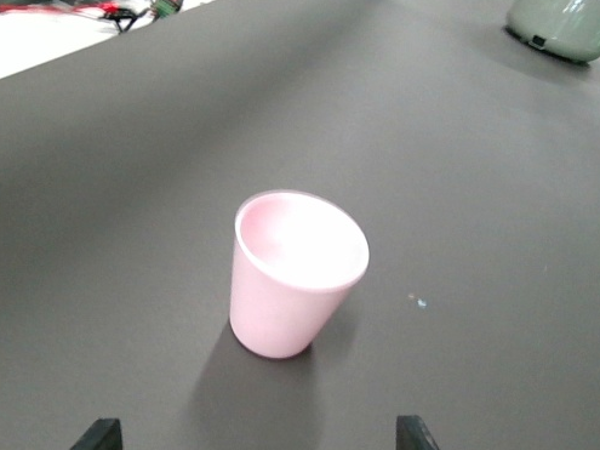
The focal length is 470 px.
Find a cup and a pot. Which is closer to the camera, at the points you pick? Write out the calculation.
Cup: pixel (300, 248), depth ≈ 29.3 cm
Pot: pixel (569, 16), depth ≈ 99.5 cm
Compare the depths: 29.3 < 99.5
Closer to the camera: cup
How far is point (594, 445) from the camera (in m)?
0.318
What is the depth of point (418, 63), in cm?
77.5
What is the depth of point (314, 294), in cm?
23.8
